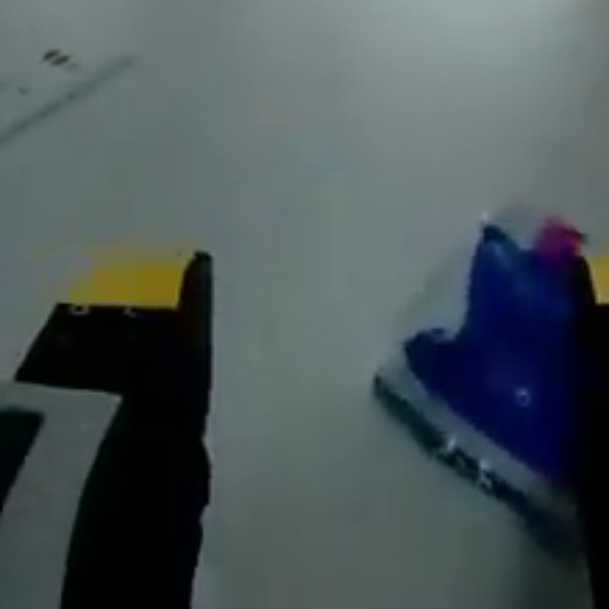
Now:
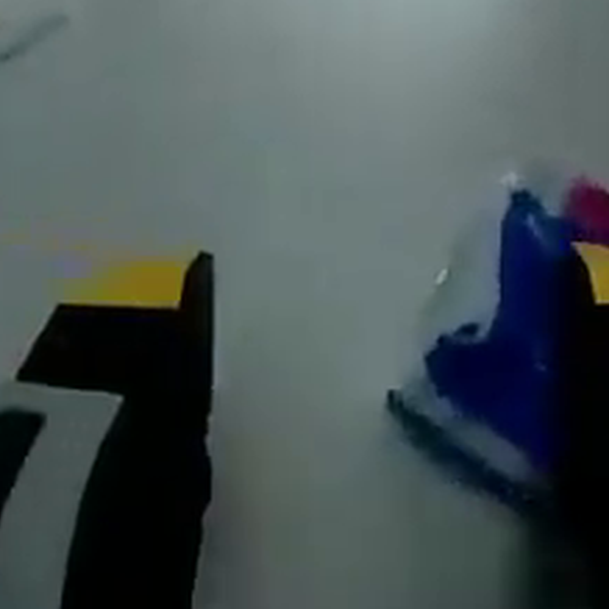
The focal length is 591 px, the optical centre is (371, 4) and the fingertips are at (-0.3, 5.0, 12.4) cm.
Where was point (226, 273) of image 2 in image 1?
[229, 283]
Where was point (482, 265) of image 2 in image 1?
[455, 288]
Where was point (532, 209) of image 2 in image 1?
[501, 243]
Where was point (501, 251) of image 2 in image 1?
[471, 278]
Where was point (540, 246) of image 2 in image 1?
[509, 274]
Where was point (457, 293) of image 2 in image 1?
[432, 309]
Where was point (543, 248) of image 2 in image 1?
[512, 277]
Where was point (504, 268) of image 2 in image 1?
[473, 292]
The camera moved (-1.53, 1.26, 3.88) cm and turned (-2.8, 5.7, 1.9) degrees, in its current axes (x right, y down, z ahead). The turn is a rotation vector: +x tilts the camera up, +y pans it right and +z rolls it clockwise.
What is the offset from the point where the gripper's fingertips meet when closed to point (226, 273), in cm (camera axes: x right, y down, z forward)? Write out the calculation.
Match in image 1: (229, 283)
Lens distortion: too large to triangulate
Estimated depth ≈ 15.8 cm
Right of the camera ≈ -4.3 cm
Down from the camera ≈ 8.0 cm
From the fingertips = (right, down, depth) - fingertips = (-4.3, 8.0, 15.8) - (-0.3, 5.0, 12.4) = (-4.0, 3.0, 3.4) cm
Between the fingers? no
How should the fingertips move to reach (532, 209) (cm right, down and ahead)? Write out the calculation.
Match in image 1: (501, 243)
Lens distortion: significant, but it mostly cancels in the depth
Corrected for the turn = (501, 243) rotated by (2.8, -5.7, -1.9) degrees = (446, 203)
Parallax in x = 446 - 532 = -86 px
Pixels from centre = 446 - 371 = 75 px
Depth = (focal length * move right - pixels from centre * move ahead) / parallax = (591 * (-1.53) - 75 * 3.88) / (-86) = (-904.23 - 291) / (-86) = -1195.23 / (-86) = 13.9 cm
Right of the camera ≈ 4.1 cm
Down from the camera ≈ 5.2 cm
From the fingertips = (right, down, depth) - fingertips = (4.1, 5.2, 13.9) - (-0.3, 5.0, 12.4) = (4.4, 0.2, 1.5) cm
Between the fingers? no
